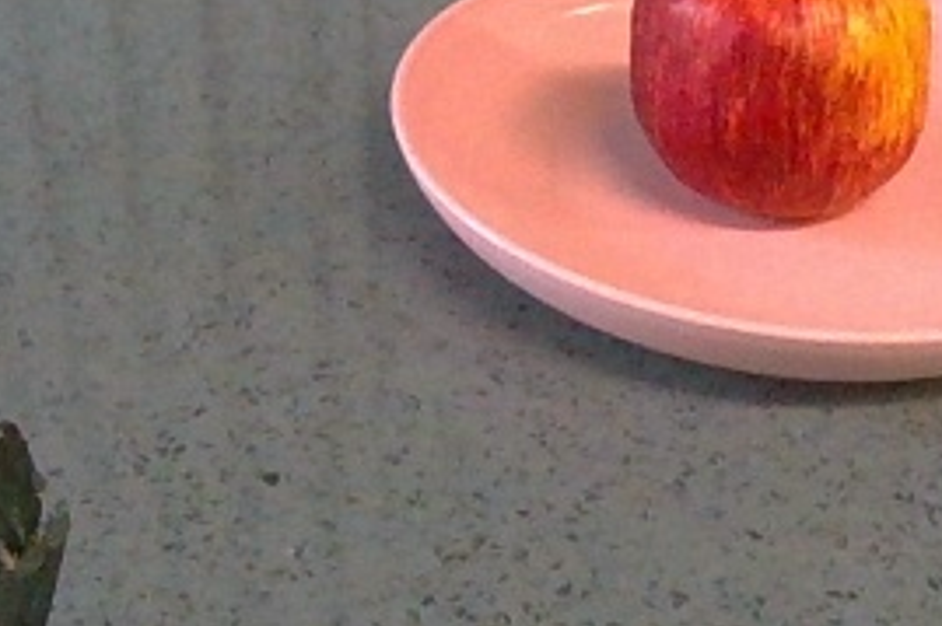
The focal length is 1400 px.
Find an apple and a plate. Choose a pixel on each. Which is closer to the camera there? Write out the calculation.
Apple: pixel (782, 64), depth ≈ 29.5 cm
Plate: pixel (548, 169), depth ≈ 35.2 cm
Compare the depths: 29.5 < 35.2
Closer: apple
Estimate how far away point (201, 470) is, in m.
0.264
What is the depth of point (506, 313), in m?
0.308
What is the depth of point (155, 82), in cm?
40.7
